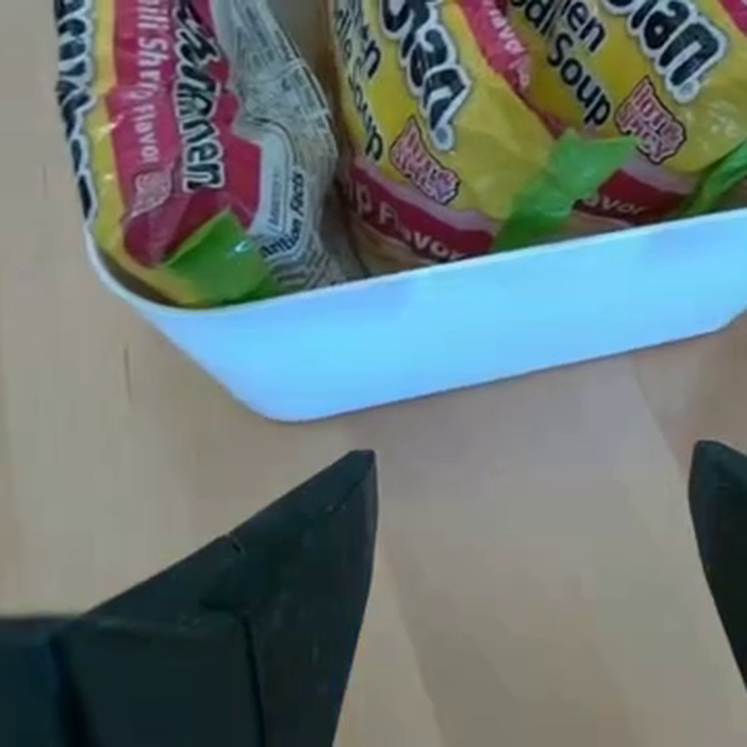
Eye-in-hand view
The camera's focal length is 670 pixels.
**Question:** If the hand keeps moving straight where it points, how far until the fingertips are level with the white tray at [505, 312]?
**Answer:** ~0.061 m

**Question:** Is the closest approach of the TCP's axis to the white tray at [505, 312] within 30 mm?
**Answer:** yes

